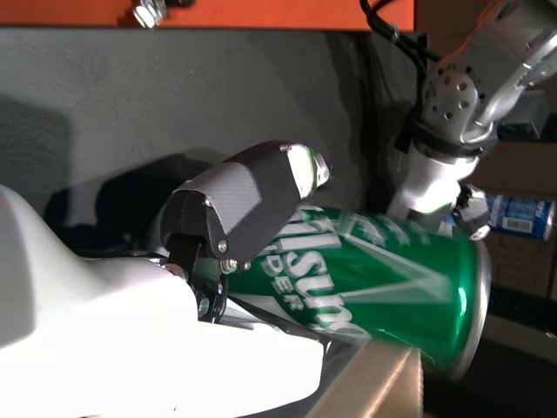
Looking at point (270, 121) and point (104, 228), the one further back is point (270, 121).
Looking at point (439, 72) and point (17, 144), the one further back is point (439, 72).
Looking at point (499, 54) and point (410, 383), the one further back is point (410, 383).
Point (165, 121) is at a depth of 16.7 cm.
